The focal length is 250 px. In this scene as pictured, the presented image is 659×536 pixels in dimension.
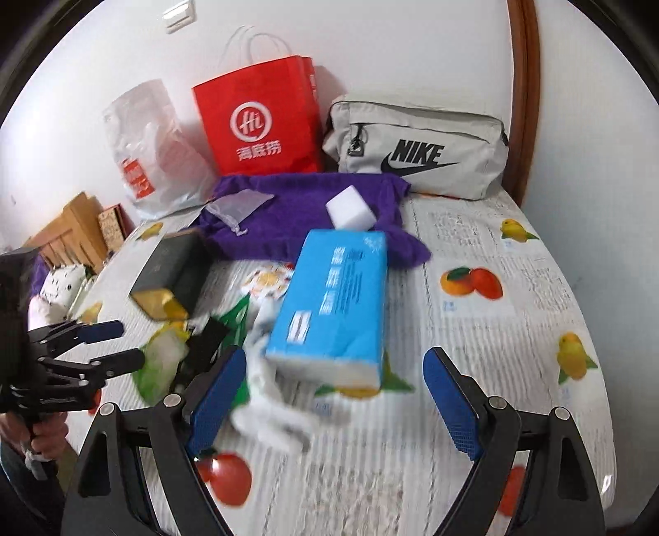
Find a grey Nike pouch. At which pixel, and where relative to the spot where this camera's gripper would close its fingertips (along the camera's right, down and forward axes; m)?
[416,153], offset (0.140, -0.256, 0.255)

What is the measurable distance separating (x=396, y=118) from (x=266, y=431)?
478 millimetres

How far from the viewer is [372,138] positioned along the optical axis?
39.5 cm

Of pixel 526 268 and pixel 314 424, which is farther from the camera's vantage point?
pixel 526 268

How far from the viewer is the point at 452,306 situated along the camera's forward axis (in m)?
0.259

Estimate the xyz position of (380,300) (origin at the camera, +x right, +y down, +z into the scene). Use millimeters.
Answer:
(38, 17, 208)

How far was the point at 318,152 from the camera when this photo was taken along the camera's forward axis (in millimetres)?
474

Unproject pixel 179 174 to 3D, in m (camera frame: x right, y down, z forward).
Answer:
(-0.330, -0.225, 0.433)

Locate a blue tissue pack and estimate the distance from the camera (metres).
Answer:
[334, 301], 0.207 metres

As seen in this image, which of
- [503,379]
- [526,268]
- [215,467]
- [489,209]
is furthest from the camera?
[489,209]

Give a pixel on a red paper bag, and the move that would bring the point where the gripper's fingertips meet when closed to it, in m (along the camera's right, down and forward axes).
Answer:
(260, 120), offset (-0.144, -0.343, 0.273)

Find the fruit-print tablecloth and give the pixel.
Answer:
(515, 330)

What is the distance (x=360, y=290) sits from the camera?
212mm

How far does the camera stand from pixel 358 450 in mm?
171

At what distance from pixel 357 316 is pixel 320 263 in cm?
7.1

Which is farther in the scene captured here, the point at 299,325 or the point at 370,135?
the point at 370,135

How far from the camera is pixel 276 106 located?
0.382m

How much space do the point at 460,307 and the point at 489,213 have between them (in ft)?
0.788

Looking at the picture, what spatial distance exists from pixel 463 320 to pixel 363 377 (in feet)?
0.433

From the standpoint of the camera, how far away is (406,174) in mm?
409

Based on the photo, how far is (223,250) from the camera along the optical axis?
34.3 cm
